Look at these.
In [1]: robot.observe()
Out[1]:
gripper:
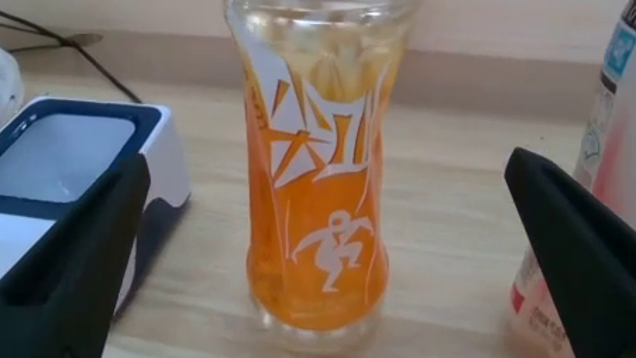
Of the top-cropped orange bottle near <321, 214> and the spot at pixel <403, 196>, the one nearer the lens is the top-cropped orange bottle near <321, 214>.
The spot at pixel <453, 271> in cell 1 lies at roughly 26.3 cm from the camera.
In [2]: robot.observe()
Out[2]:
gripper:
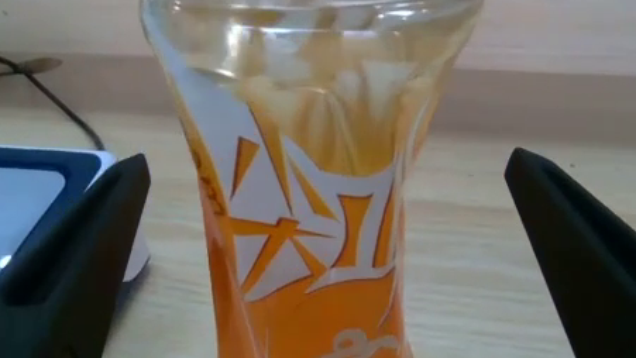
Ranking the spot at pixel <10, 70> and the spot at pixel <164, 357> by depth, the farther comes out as the spot at pixel <10, 70>.
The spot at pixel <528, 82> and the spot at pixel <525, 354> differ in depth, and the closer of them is the spot at pixel <525, 354>.
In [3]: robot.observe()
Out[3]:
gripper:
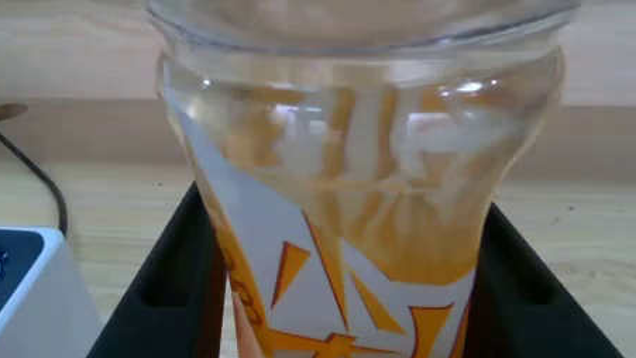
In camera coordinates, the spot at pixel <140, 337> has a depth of 7.3 cm.
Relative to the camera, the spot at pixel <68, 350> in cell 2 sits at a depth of 7.3 cm.
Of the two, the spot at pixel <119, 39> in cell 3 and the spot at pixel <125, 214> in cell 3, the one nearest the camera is the spot at pixel <125, 214> in cell 3.
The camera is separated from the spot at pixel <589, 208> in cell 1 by 10.0 cm.
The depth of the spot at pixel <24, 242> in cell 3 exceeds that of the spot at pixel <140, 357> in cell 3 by 9.7 cm.
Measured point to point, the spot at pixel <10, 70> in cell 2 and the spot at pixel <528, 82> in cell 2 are 52.3 cm apart.
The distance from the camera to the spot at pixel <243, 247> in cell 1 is 27.4 cm.
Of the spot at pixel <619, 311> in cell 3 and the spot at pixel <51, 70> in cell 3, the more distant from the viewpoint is the spot at pixel <51, 70> in cell 3.
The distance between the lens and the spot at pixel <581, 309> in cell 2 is 9.2 cm.
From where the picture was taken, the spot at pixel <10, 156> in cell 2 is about 20.0 cm away.
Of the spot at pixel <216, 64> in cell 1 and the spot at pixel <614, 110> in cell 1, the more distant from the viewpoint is the spot at pixel <216, 64> in cell 1.
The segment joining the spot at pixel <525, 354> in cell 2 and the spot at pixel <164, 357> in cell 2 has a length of 15.6 cm.
